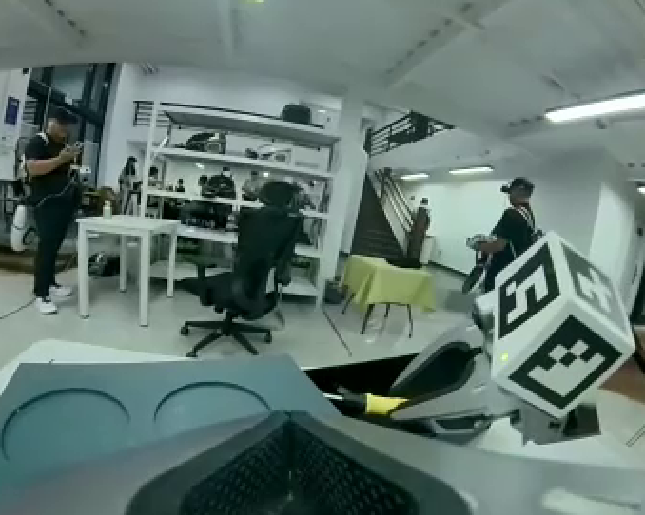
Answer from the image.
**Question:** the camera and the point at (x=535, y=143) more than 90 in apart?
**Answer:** yes

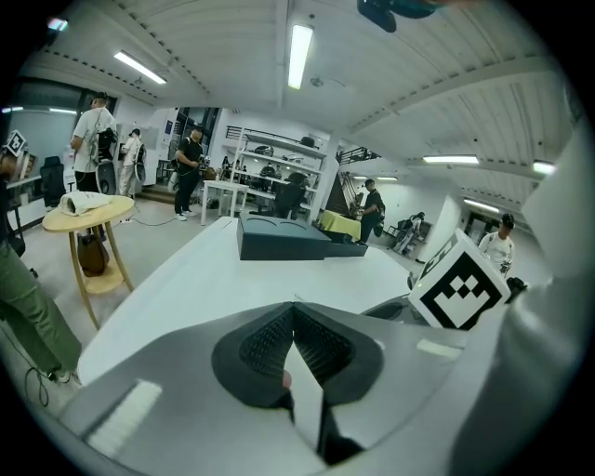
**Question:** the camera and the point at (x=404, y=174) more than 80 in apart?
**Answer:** yes

